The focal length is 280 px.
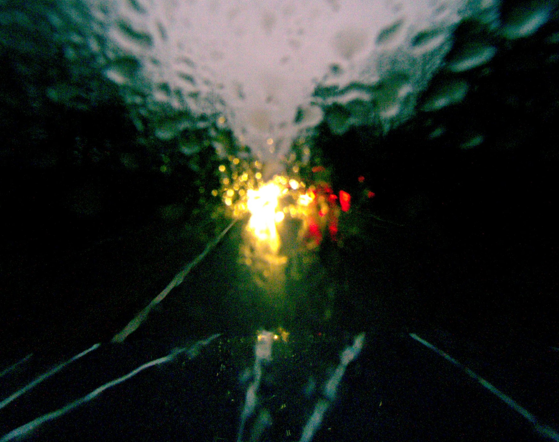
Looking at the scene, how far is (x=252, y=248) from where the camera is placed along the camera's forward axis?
7.89 metres

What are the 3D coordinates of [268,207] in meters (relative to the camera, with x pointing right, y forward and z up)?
(-1.32, 32.89, 1.53)

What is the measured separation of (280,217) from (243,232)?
5.26 m

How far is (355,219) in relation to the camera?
13.9 meters

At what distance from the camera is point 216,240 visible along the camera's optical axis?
9035 millimetres

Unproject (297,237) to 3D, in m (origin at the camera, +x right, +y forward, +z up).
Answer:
(0.59, 9.61, -0.53)

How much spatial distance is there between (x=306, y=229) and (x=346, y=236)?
2107mm

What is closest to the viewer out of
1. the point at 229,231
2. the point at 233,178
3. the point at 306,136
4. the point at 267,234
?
the point at 267,234

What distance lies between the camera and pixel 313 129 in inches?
2717

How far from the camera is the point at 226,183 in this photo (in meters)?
66.4

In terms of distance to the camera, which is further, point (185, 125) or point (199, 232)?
point (185, 125)

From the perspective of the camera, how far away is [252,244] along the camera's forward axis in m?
8.42

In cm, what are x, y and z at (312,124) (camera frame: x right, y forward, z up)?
(851, 7095, 2451)

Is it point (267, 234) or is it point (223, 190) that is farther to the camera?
point (223, 190)

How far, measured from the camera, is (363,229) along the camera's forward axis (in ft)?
33.9

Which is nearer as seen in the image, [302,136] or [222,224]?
[222,224]

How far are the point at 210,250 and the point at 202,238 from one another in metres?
2.29

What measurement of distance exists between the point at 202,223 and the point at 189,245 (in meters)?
6.17

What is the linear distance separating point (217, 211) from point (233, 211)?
73.1 inches

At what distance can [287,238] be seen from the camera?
9451 millimetres

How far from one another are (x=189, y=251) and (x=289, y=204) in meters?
17.9

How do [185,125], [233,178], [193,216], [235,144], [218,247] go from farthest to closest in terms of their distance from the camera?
1. [233,178]
2. [235,144]
3. [185,125]
4. [193,216]
5. [218,247]

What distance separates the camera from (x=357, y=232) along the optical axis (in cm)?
1023
